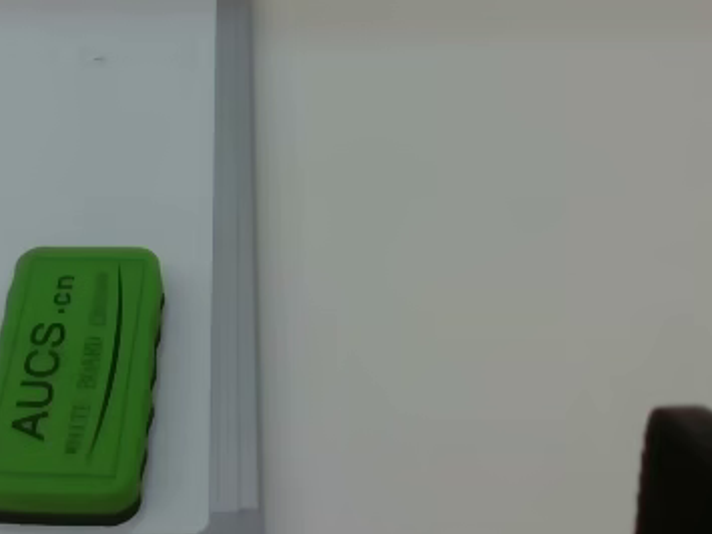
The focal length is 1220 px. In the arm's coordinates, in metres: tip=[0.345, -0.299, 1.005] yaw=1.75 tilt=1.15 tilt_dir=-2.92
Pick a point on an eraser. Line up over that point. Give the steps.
Eraser: pixel (65, 382)
Where the gripper would land: below the image
Error right in the image ≈ -0.058 m
Error up in the image ≈ 0.175 m
Image right, in the arm's axes = (cos(yaw), sin(yaw)) = (cos(1.75), sin(1.75)) = (-0.178, 0.984)
Image up, in the arm's axes = (-sin(yaw), cos(yaw)) = (-0.984, -0.178)
Move = error right × image right + error up × image up = -0.058 × (-0.178, 0.984) + 0.175 × (-0.984, -0.178) = (-0.162, -0.088) m
Goal = tip + move = (0.345, -0.299) + (-0.162, -0.088) = (0.183, -0.387) m
Length of the move = √((-0.162)² + (-0.088)²) = 0.184 m
Lined up before the move (within 0.02 m)? 0.184 ≥ 0.02, so no
